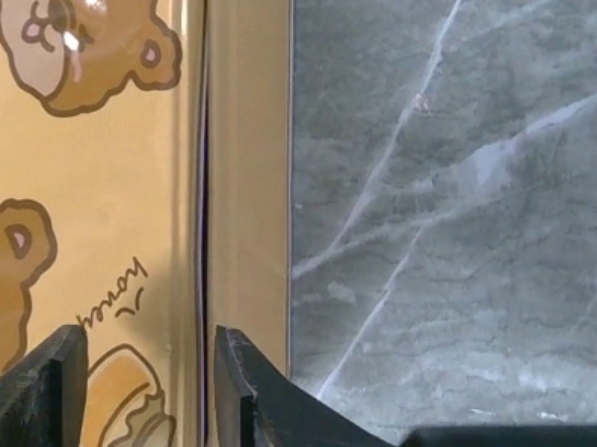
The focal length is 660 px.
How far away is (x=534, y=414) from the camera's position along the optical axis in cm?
19.6

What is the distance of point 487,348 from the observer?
199mm

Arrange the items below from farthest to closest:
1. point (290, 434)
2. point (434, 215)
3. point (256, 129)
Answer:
point (434, 215) > point (256, 129) > point (290, 434)

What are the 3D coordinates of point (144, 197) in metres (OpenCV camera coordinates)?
(-0.035, -0.006, 0.147)

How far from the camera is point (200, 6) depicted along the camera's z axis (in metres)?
0.153

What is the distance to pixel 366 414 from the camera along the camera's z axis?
0.210m

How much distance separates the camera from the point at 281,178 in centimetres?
20.1

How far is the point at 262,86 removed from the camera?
0.187 m

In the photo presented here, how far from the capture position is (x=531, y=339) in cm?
19.5

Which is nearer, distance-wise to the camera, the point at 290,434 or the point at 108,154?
the point at 290,434

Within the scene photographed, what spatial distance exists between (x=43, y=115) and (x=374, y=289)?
11.0 centimetres

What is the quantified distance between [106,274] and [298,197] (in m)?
0.082

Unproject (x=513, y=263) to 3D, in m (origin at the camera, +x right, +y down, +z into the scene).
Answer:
(0.058, 0.012, 0.196)

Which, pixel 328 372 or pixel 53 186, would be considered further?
pixel 328 372

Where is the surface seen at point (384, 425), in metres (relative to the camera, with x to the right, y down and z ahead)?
(0.026, 0.063, 0.208)

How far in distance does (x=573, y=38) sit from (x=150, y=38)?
0.367 feet

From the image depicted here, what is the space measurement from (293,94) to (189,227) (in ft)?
0.267

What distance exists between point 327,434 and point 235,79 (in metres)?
0.106

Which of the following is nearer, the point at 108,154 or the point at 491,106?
the point at 108,154

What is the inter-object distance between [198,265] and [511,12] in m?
0.113

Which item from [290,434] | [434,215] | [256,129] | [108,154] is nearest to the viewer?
[290,434]

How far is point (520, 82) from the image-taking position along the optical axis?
194 mm

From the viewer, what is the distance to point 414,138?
0.202 m
